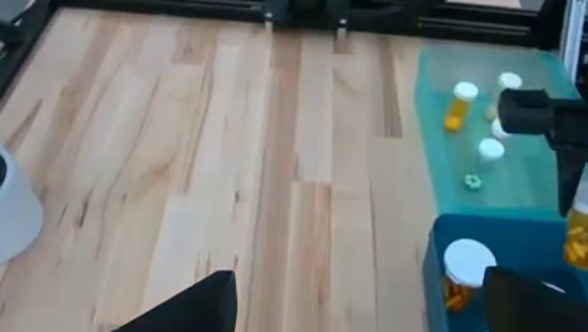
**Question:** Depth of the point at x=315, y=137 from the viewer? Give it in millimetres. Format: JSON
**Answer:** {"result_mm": 583}

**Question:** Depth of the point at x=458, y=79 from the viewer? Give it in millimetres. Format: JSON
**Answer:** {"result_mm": 600}

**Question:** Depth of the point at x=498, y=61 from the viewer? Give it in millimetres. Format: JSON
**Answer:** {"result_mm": 598}

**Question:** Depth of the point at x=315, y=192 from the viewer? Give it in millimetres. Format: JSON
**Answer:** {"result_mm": 529}

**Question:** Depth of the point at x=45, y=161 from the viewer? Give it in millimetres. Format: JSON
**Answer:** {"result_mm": 536}

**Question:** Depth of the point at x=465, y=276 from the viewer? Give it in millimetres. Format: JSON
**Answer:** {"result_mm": 391}

